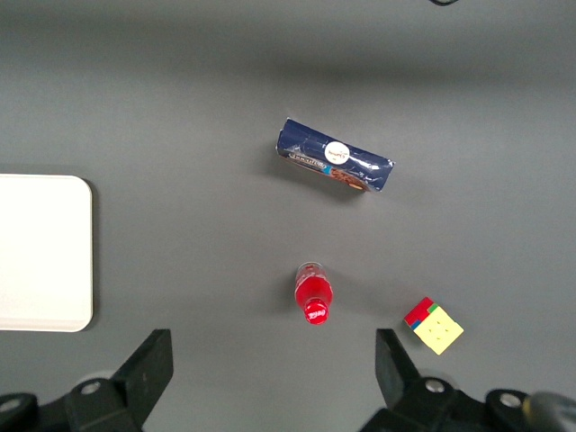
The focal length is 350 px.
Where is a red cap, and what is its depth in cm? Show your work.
Location: (315, 310)
Opposite edges: (316, 298), (316, 324)
Apparent size = 324 - 298 = 26 px
Actual size: about 3.0 cm
Distance from the camera = focal length * actual size / apparent size = 350 * 3.0 / 26 = 40.4 cm
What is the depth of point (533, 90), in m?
0.569
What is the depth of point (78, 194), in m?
0.585
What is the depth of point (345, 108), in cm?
57.4
